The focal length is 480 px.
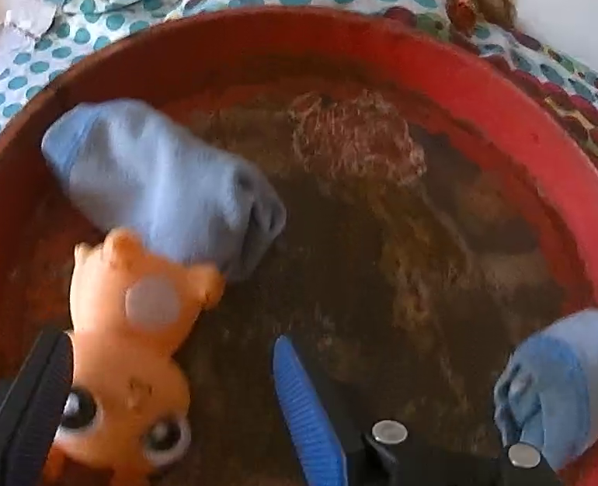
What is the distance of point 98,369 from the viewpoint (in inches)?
4.87

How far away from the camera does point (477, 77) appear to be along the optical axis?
10.30 inches

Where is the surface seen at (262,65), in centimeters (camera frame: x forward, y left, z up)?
(26.4, 1.8, 10.3)

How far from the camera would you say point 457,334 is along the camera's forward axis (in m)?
0.204

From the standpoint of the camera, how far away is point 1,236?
0.167 m

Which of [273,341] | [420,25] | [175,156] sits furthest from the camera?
[420,25]

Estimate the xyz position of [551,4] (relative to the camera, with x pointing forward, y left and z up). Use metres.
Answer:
(0.351, -0.245, 0.201)

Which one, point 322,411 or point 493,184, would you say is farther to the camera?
point 493,184

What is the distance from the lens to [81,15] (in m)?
0.473

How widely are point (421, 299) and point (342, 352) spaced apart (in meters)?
0.047

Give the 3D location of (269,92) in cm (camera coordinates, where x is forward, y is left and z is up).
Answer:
(26.2, 1.5, 8.5)

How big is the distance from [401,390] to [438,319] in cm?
3.8

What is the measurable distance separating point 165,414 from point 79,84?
155 mm

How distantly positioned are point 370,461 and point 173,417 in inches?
2.98

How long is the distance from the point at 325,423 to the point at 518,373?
0.381ft

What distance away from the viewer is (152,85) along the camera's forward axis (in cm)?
23.1

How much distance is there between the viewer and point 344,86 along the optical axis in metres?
0.277

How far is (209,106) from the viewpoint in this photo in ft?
0.815

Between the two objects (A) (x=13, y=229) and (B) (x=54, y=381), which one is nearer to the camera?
(B) (x=54, y=381)

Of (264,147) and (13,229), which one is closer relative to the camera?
(13,229)

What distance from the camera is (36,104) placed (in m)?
0.179

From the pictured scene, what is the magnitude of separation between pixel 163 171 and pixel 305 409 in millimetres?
103

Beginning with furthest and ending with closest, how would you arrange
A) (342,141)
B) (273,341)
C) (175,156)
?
1. (342,141)
2. (273,341)
3. (175,156)
